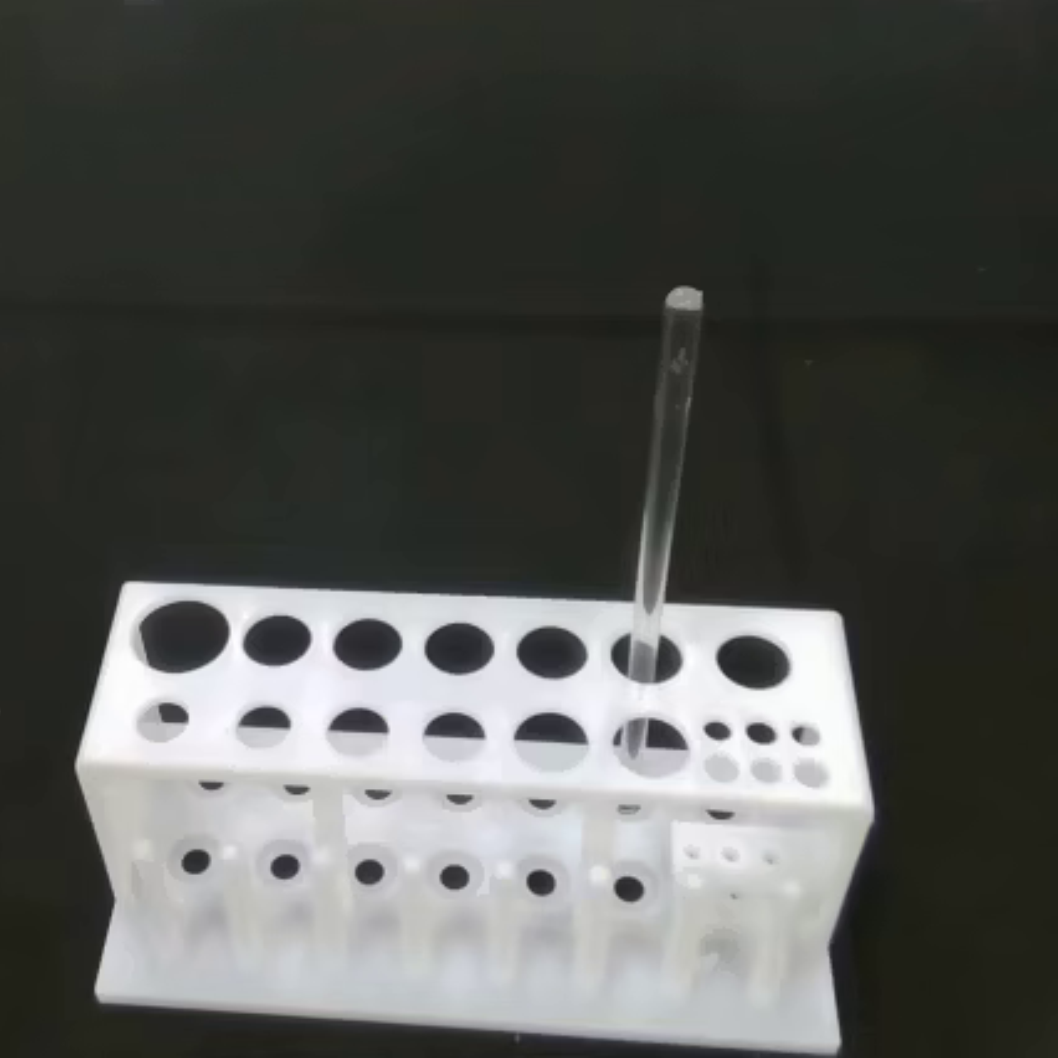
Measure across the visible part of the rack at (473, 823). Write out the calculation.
Real span ≈ 22.6 cm
Edges: (81, 786), (864, 835)
Span in pixels = √((864 − 81)² + (835 − 786)²) = 785 px
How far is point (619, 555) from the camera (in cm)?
60.9
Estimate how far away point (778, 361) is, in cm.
68.5
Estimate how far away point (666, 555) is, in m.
0.404
